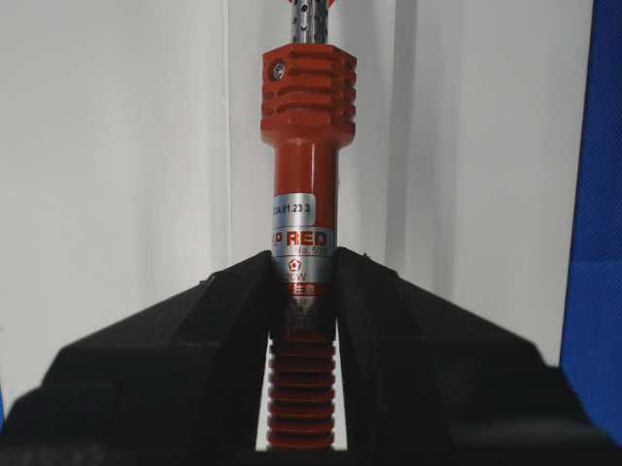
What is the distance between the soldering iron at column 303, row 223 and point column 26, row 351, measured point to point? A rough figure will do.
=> 0.13m
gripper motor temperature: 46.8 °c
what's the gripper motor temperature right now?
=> the gripper motor is at 46.8 °c.
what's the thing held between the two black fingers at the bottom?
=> a soldering iron
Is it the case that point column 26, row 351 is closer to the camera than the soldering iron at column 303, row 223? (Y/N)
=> N
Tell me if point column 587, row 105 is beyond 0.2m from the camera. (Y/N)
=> Y
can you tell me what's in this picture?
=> a red soldering iron sits between two black gripper fingers, over a whitish surface with blue at the edges.
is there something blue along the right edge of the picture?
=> yes, there is
